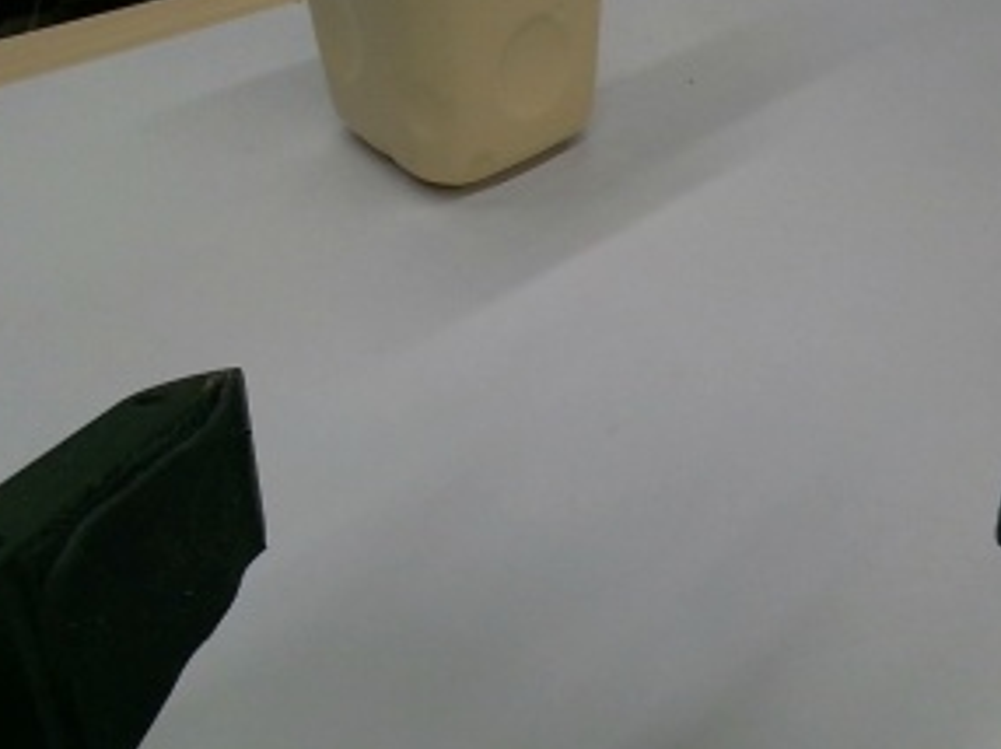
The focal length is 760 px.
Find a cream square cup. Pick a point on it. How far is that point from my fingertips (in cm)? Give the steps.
Where the fingertips would meet: at (642, 446), depth ≈ 11.4 cm
Cream square cup: at (456, 54), depth ≈ 23.1 cm
Forward = object depth - fingertip depth = 23.1 - 11.4 = 11.7 cm
Right of the fingertips ≈ -4.7 cm
Down from the fingertips ≈ -11.2 cm
Straight-line distance = sqrt(forward^2 + right^2 + down^2) = sqrt(11.7^2 + (-4.7)^2 + (-11.2)^2) = 16.9 cm
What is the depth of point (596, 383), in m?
0.217
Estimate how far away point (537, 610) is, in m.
0.171
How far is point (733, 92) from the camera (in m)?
0.331
